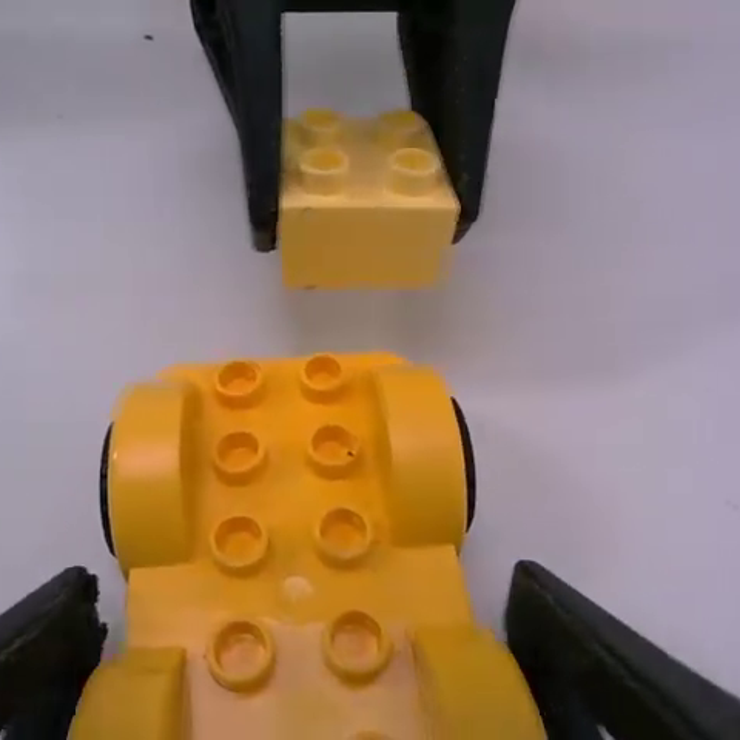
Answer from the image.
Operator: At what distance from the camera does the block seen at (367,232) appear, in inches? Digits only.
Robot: 4.3
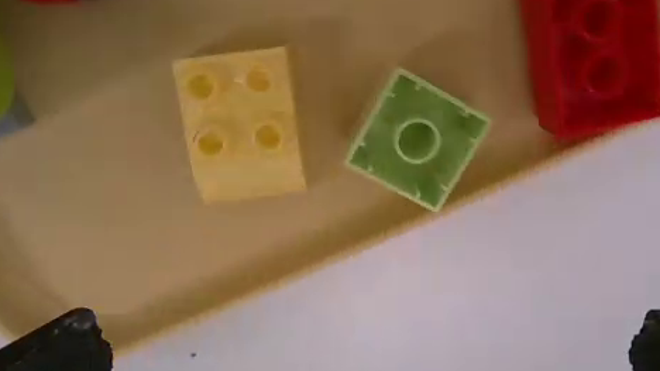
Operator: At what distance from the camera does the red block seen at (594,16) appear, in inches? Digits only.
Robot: 6.3
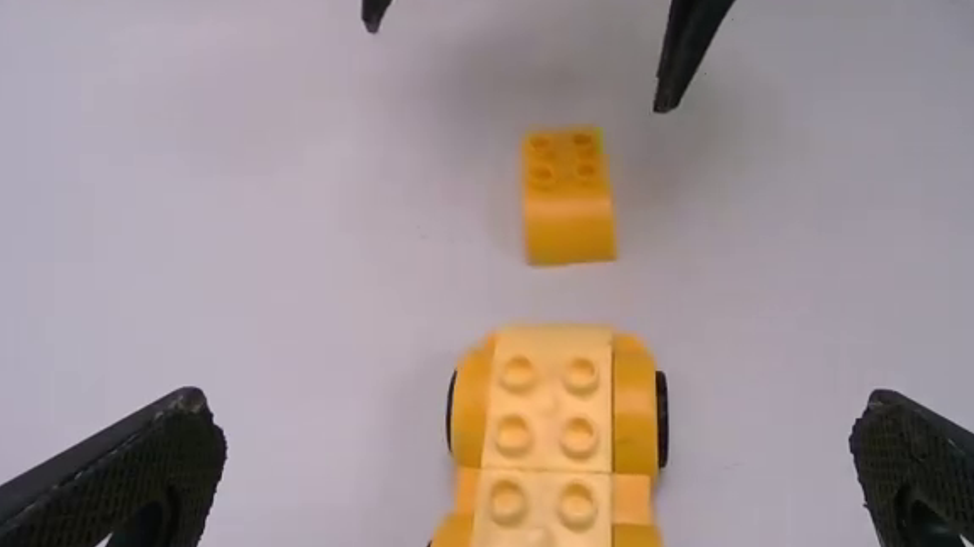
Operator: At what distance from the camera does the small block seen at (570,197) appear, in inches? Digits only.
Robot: 9.3
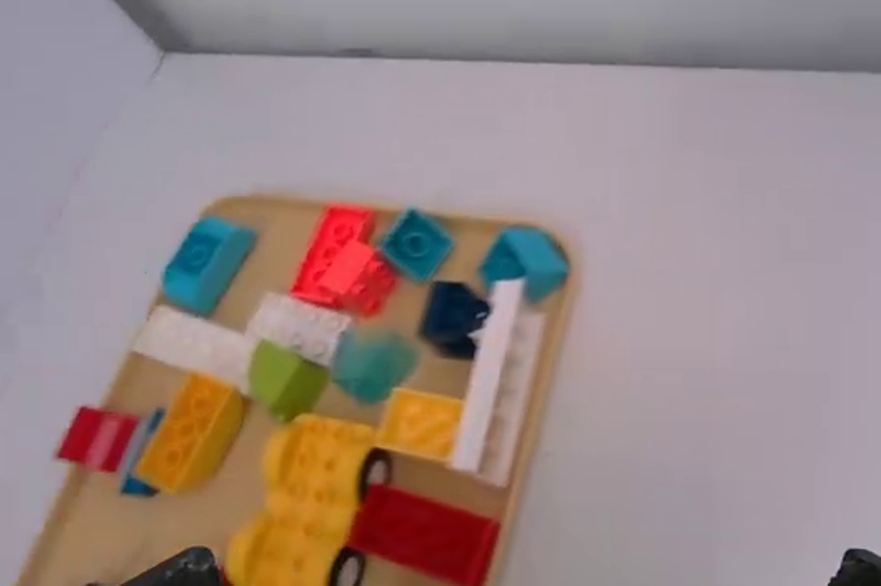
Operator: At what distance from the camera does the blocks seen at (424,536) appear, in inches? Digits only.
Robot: 11.5
